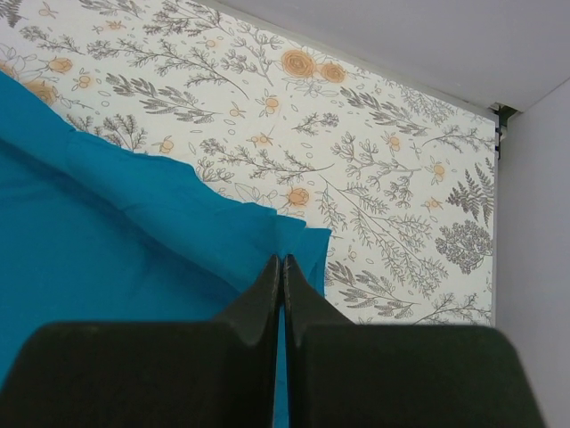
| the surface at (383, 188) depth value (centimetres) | 35.5 |
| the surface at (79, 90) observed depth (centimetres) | 31.7 |
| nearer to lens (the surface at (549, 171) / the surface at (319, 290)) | surface at (319, 290) |
